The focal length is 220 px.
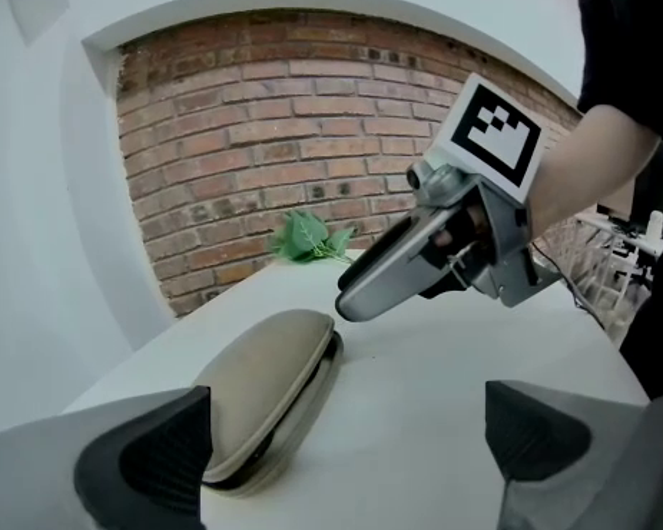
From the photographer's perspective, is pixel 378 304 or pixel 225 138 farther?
pixel 225 138

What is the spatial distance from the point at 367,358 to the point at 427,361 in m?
0.059

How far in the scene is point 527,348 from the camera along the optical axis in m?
0.158

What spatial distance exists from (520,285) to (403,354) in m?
0.124

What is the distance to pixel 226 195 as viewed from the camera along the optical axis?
1.771 ft

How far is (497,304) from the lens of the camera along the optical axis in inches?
9.35

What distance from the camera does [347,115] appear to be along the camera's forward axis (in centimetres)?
55.3

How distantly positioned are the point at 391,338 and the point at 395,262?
116 millimetres

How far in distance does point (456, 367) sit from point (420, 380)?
38mm

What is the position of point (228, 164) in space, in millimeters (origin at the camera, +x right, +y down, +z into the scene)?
(-267, -262, 519)

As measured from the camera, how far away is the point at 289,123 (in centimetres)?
52.7

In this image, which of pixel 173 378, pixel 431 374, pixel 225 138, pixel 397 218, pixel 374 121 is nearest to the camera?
pixel 431 374

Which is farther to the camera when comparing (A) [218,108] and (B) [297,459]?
(A) [218,108]

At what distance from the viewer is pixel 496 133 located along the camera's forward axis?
0.113m

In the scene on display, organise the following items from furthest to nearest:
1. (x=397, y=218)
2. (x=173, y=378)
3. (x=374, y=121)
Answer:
(x=397, y=218) > (x=374, y=121) > (x=173, y=378)

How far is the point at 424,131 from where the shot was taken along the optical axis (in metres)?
0.611

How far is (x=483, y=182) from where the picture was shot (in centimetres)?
11.7

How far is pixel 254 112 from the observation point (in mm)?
496

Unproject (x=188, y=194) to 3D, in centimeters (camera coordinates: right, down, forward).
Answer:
(-37.4, -18.9, 51.2)

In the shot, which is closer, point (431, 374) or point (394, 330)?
point (431, 374)

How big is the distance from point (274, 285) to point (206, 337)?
157 millimetres

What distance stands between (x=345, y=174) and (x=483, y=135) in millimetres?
519

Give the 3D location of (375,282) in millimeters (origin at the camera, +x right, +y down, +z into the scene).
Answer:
(30, 12, 144)
